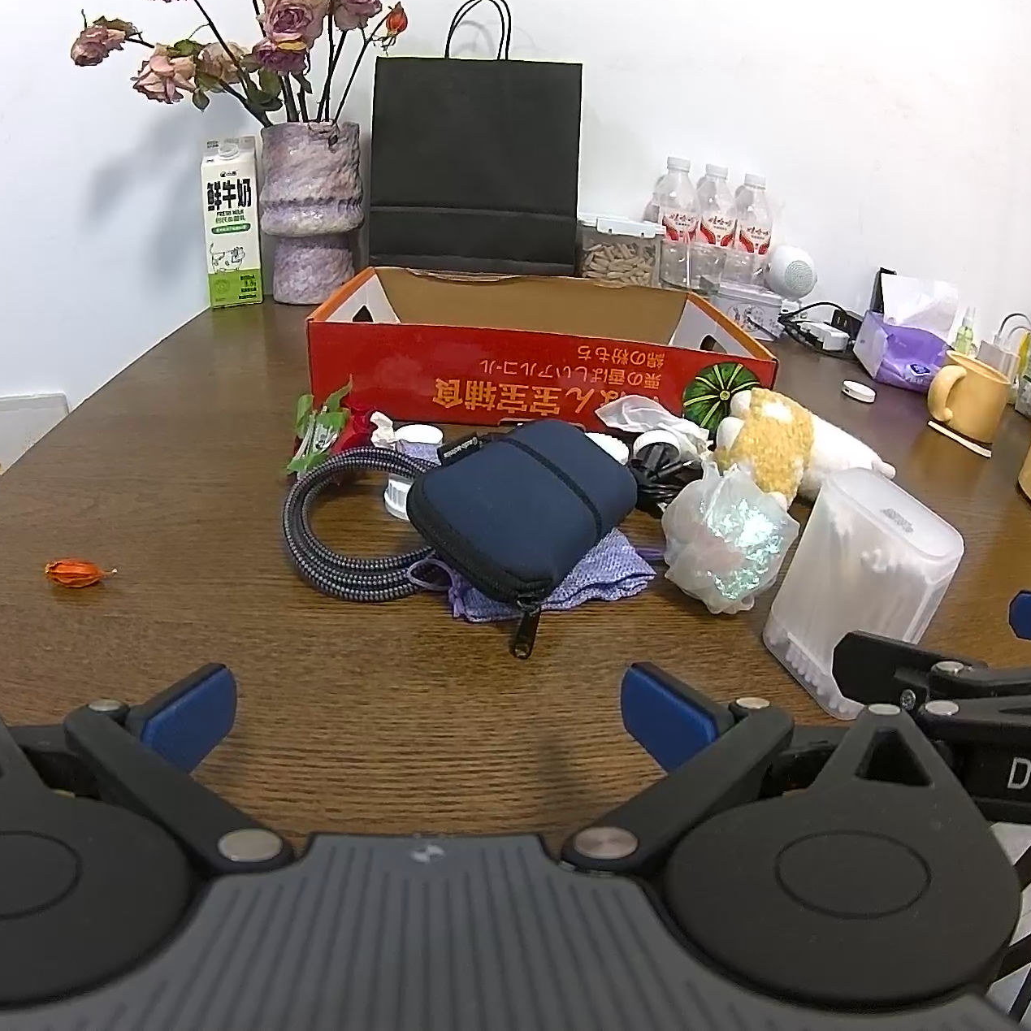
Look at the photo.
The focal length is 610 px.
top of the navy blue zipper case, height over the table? 5.6 cm
